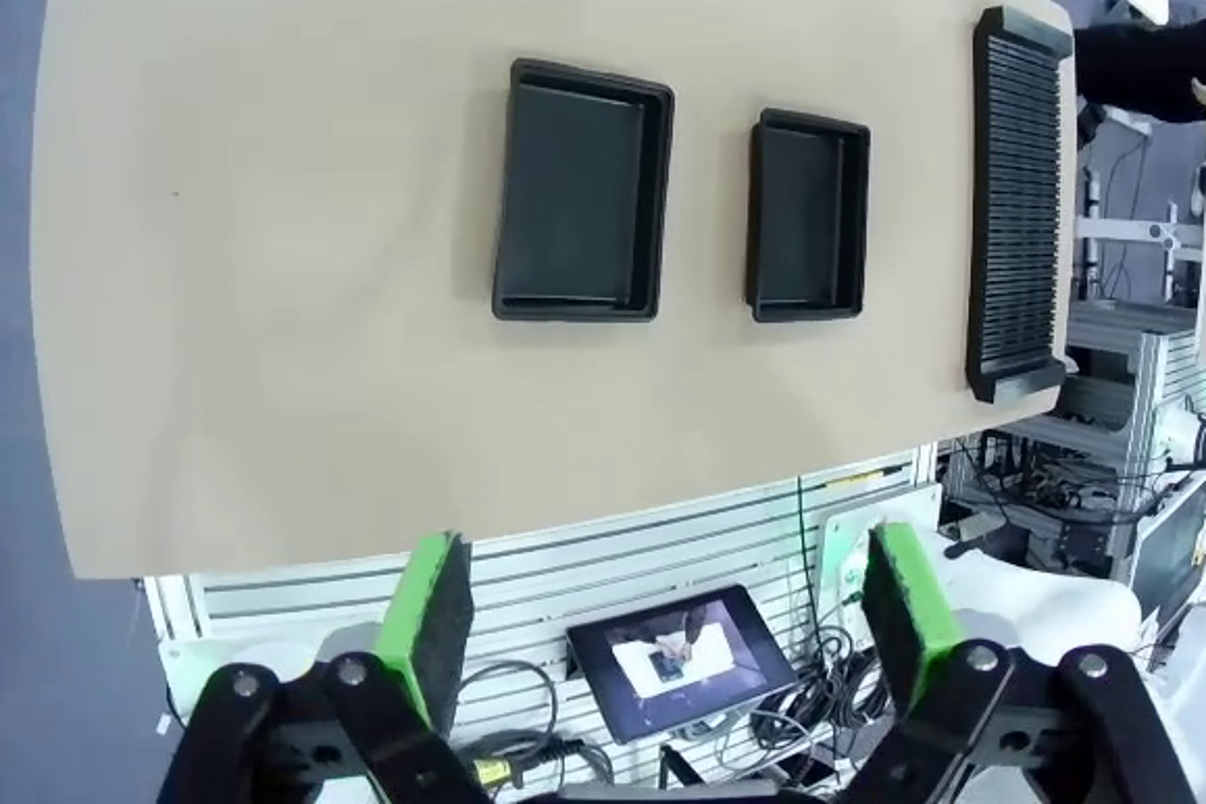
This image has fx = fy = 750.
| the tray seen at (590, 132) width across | 12.6 cm |
